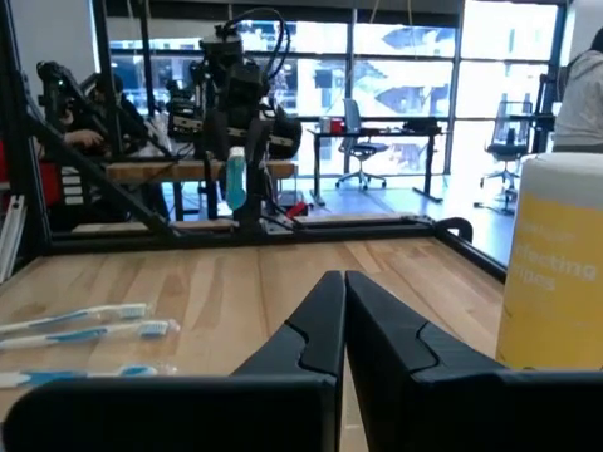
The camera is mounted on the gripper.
[request] How much more remote from the camera is pixel [416, 65] than pixel [520, 229]?
[reply] The additional distance from the camera to pixel [416, 65], beyond pixel [520, 229], is 4.42m.
[request] How far do you reckon pixel [416, 65] is from pixel [382, 104]?
[reply] Pixel [416, 65] and pixel [382, 104] are 0.59m apart.
[request] So how far is pixel [538, 157] from pixel [495, 148]?
[reply] The straight-line distance between pixel [538, 157] and pixel [495, 148] is 4.75m.
[request] does pixel [495, 148] sit closer to the lens than pixel [538, 157] does
Return a boolean.
[reply] False
